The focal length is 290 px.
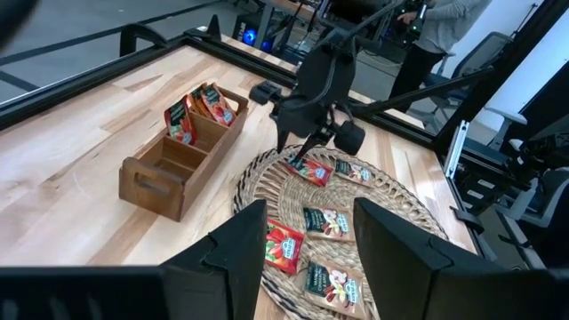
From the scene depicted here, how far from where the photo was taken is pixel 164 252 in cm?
31.4

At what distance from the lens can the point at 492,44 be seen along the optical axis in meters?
2.671

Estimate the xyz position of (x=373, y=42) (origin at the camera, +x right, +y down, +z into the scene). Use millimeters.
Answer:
(107, -148, 351)

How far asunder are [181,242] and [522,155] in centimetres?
87.3

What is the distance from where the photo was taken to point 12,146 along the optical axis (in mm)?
346

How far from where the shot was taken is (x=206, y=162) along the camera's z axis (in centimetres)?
37.5

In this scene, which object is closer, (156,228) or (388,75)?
(156,228)

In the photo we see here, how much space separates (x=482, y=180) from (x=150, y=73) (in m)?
0.877

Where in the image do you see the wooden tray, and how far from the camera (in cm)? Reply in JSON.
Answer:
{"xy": [182, 160], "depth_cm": 40.0}

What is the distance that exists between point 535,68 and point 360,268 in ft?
9.483

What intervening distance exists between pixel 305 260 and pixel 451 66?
3.420 meters

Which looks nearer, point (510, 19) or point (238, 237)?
point (238, 237)

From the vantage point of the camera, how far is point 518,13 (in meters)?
2.854

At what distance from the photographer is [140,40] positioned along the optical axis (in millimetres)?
663

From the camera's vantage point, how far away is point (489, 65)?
2.134 ft

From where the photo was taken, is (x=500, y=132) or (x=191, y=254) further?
(x=500, y=132)

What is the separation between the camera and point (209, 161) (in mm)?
378

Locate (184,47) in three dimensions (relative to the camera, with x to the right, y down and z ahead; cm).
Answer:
(-26.3, -29.9, 74.3)
